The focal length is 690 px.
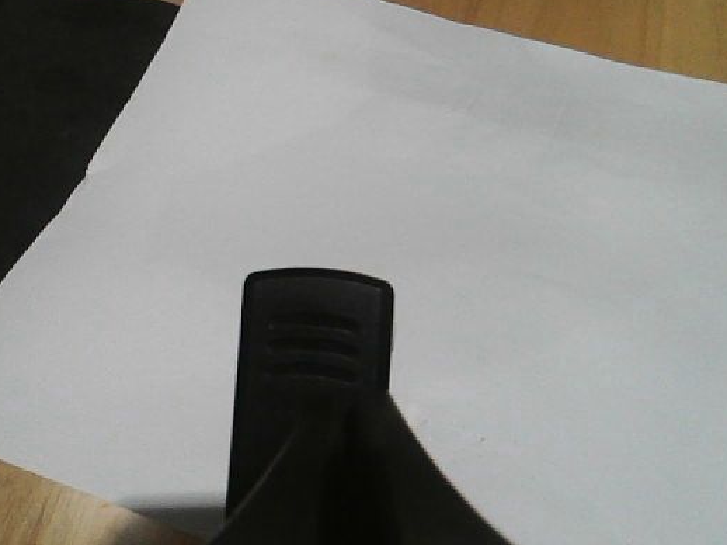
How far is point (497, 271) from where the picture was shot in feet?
0.787

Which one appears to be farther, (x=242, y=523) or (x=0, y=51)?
(x=0, y=51)

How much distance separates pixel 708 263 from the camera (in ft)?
0.776

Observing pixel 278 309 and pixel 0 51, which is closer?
pixel 278 309

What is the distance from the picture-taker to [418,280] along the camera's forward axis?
241 mm

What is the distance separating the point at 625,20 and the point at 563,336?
142mm

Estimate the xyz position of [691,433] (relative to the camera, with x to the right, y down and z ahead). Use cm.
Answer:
(9.9, 4.9, 21.3)

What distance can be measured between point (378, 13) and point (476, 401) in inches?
6.66

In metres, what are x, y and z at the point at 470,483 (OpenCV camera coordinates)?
(0.033, 0.064, 0.213)

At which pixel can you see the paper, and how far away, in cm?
(503, 214), 24.9 cm

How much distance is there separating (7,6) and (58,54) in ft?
0.109

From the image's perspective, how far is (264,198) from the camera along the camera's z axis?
10.23 inches

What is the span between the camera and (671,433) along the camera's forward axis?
0.214 metres

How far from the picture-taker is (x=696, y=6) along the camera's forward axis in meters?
0.286

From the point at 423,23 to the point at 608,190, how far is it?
0.106 meters

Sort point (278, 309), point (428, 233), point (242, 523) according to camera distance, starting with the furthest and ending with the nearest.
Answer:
point (428, 233) > point (278, 309) > point (242, 523)

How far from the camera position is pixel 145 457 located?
21.8cm

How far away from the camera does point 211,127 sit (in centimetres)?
27.5
